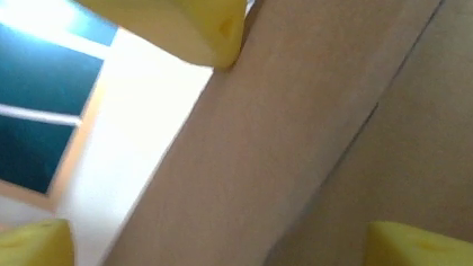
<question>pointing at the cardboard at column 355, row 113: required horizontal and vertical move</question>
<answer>22 millimeters to the right / 35 millimeters up</answer>
